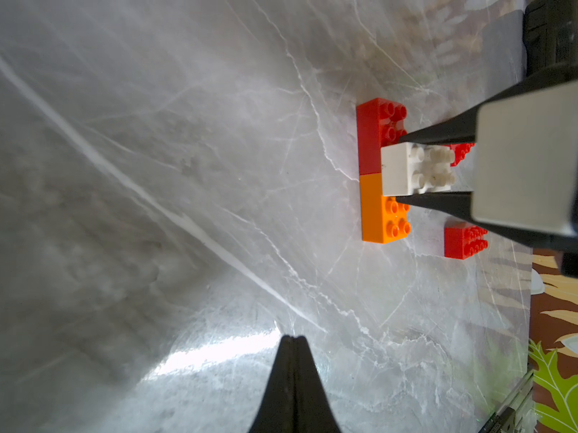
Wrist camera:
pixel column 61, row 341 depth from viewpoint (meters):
0.090
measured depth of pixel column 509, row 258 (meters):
0.436
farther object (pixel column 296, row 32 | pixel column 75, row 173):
pixel column 296, row 32
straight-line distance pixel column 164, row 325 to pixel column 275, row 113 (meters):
0.116
